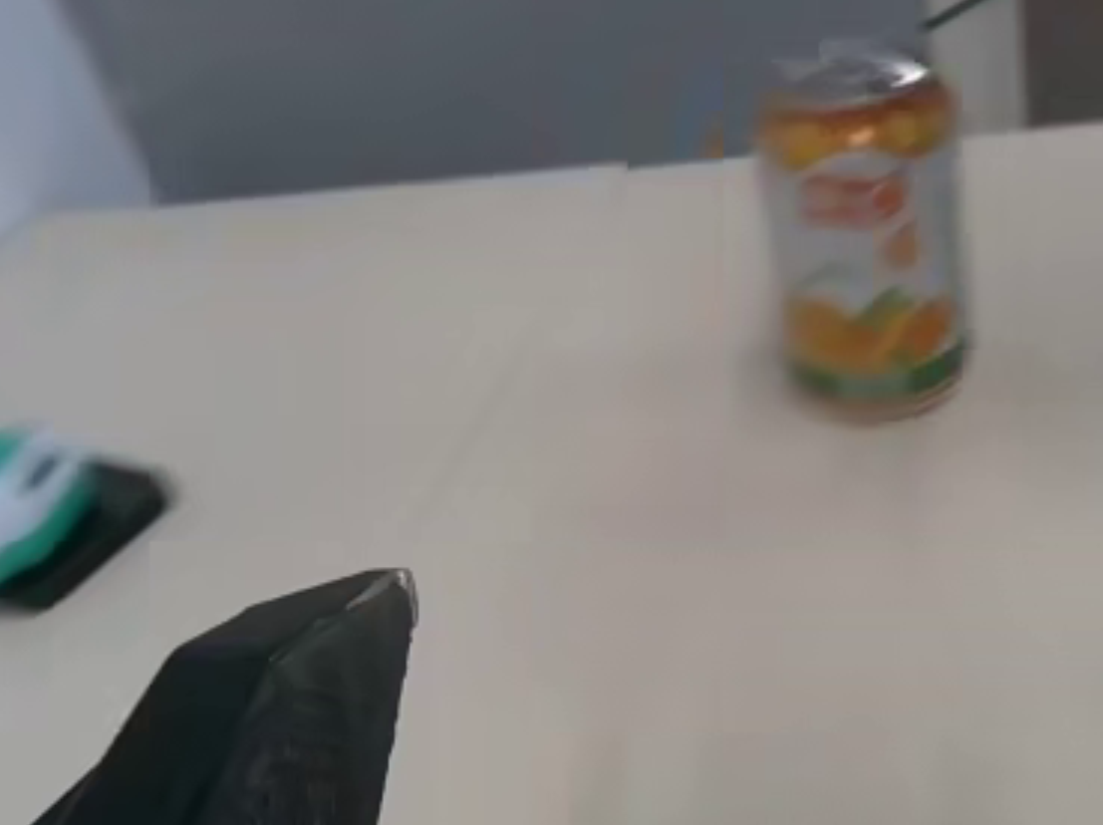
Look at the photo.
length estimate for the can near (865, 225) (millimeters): 118
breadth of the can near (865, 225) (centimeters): 6.0
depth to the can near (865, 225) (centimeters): 36.8
